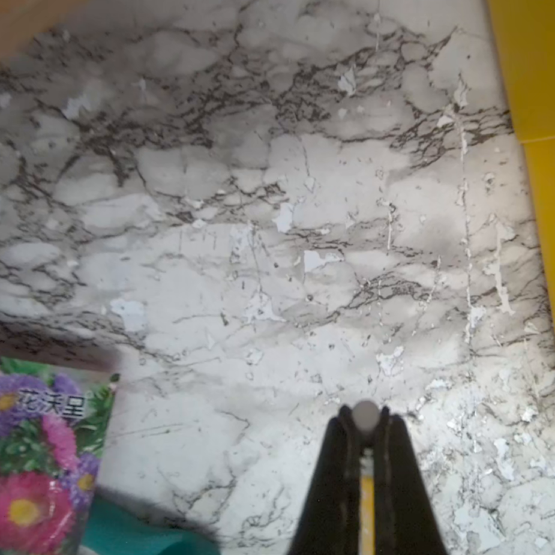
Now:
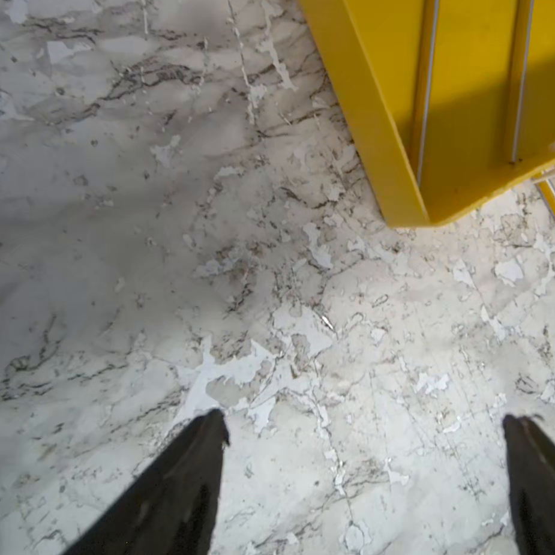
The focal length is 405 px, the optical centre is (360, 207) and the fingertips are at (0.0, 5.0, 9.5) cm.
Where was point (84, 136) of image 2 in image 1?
[324, 340]
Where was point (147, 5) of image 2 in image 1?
[393, 221]
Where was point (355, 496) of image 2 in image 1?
out of view
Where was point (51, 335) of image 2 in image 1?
[279, 502]
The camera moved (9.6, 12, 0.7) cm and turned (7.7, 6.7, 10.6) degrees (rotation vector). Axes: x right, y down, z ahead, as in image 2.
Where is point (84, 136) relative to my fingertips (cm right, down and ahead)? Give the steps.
Match in image 1: (324, 340)
Lens distortion: small
Without the rotation = (324, 340) rotated by (-7.7, -6.7, -10.6) degrees = (305, 415)
Parallax in y = 415 − 136 = 279 px
Pixels from centre = 415 − 207 = 208 px
Depth = (focal length × move down − pixels from centre × move ahead) ÷ parallax = (405 × 12 − 208 × 0.7) ÷ 279 = (4860 − 145.6) ÷ 279 = 4714.4 ÷ 279 = 16.9 cm
Right of the camera ≈ -11.5 cm
Down from the camera ≈ -2.8 cm
From the fingertips = (right, down, depth) − fingertips = (-11.5, -2.8, 16.9) − (0.0, 5.0, 9.5) = (-11.5, -7.8, 7.4) cm
Would closing now pinch that exact spot? no
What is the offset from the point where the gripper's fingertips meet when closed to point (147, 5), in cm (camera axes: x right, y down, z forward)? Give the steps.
Match in image 1: (393, 221)
Lens distortion: small
Without the rotation = (393, 221) rotated by (-7.7, -6.7, -10.6) degrees = (353, 274)
Parallax in y = 274 − 5 = 269 px
Pixels from centre = 274 − 207 = 67 px
Depth = (focal length × move down − pixels from centre × move ahead) ÷ parallax = (405 × 12 − 67 × 0.7) ÷ 269 = (4860 − 46.9) ÷ 269 = 4813.1 ÷ 269 = 17.9 cm
Right of the camera ≈ -9.4 cm
Down from the camera ≈ -8.4 cm
From the fingertips = (right, down, depth) − fingertips = (-9.4, -8.4, 17.9) − (0.0, 5.0, 9.5) = (-9.4, -13.4, 8.4) cm
Would closing now pinch that exact spot? no
